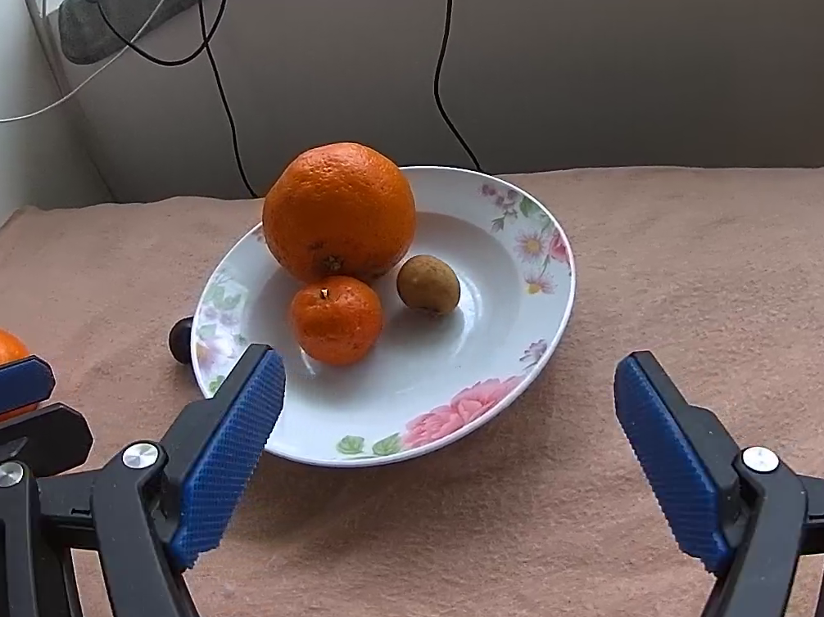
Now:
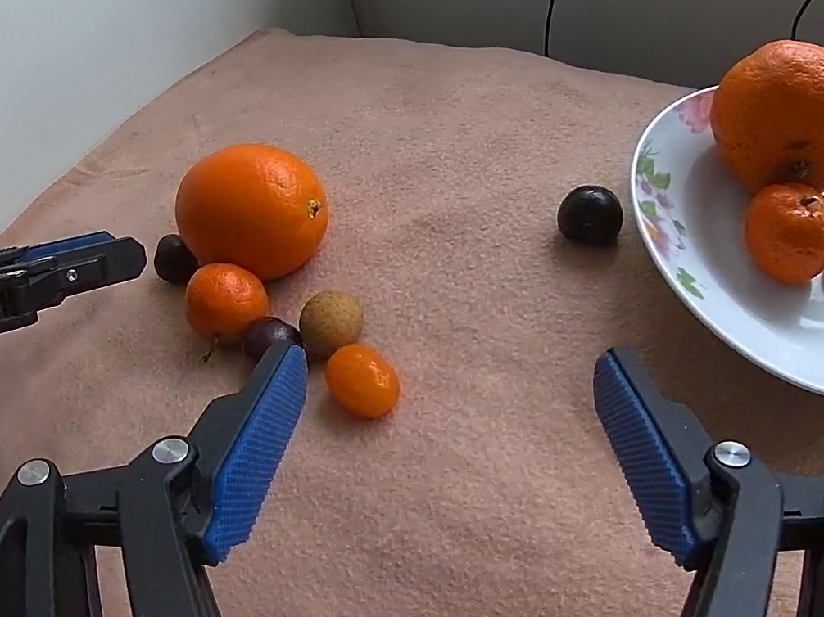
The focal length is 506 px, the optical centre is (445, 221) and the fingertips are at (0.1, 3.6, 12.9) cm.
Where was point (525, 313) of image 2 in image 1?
[153, 426]
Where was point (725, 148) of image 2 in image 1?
[278, 261]
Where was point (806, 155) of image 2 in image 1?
[330, 251]
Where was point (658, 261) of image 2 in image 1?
[197, 376]
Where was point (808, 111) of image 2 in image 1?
[315, 214]
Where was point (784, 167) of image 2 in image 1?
[319, 265]
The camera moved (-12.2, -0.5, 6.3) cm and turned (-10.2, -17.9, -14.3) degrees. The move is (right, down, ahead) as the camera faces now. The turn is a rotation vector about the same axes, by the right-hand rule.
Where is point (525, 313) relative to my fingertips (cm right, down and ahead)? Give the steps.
In image 1: (153, 426)
Lens distortion: too large to triangulate
Estimated depth ≈ 19.5 cm
Right of the camera = (x - centre x) × depth / focal length = (525 - 445) × 19.5 / 506 = 3.1 cm
Down from the camera = (y - centre y) × depth / focal length = (313 - 221) × 19.5 / 506 = 3.5 cm
From the fingertips = (right, down, depth) - fingertips = (3.1, 3.5, 19.5) - (0.1, 3.6, 12.9) = (3.0, -0.1, 6.6) cm
Between the fingers? no
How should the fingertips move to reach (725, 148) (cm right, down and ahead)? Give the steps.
In image 1: (278, 261)
Lens distortion: too large to triangulate
Estimated depth ≈ 19.0 cm
Right of the camera ≈ 11.9 cm
Down from the camera ≈ -3.1 cm
From the fingertips = (right, down, depth) - fingertips = (11.9, -3.1, 19.0) - (0.1, 3.6, 12.9) = (11.8, -6.7, 6.1) cm
Between the fingers? no
